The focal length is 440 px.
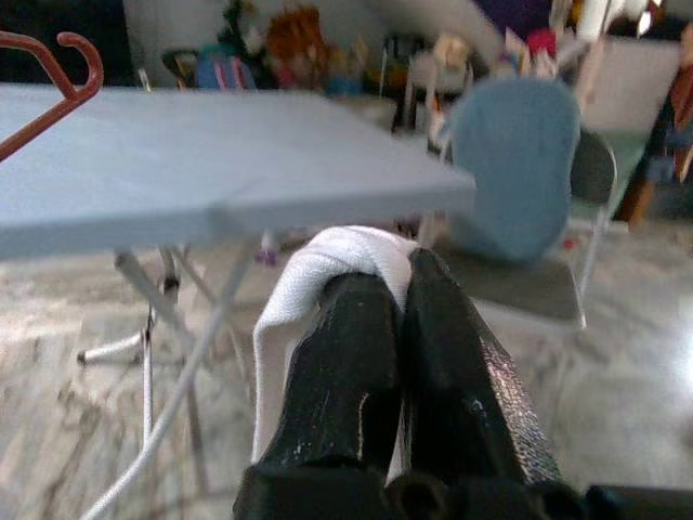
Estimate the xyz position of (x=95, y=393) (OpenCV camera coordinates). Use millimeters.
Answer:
(-643, 354, 1132)

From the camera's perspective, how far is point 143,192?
0.490m

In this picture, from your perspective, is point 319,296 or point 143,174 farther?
point 143,174

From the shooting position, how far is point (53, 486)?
3.018 feet

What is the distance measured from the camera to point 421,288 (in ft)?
0.251

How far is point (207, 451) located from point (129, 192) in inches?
29.36

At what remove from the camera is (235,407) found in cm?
113.3

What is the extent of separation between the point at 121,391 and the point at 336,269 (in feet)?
4.138

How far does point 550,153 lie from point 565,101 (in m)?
0.127

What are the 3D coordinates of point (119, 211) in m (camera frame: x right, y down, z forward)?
(-0.227, -0.045, 0.441)

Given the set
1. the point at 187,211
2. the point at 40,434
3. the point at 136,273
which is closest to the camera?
the point at 187,211

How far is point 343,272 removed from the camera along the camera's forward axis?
83 millimetres

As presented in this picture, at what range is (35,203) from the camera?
1.458 feet

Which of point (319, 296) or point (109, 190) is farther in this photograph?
point (109, 190)

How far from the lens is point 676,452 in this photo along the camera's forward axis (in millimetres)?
1139

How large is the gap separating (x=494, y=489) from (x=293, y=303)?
0.155 ft

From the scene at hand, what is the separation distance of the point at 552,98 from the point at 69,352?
145.3 cm

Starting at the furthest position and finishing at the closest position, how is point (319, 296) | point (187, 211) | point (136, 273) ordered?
1. point (136, 273)
2. point (187, 211)
3. point (319, 296)

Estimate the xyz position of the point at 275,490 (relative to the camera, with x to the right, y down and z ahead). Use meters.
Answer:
(-0.010, 0.032, 0.060)

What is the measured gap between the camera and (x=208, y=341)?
757 millimetres

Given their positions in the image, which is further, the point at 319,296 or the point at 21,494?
the point at 21,494

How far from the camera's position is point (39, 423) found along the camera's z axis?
1046 millimetres

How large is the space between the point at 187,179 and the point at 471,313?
0.525 meters
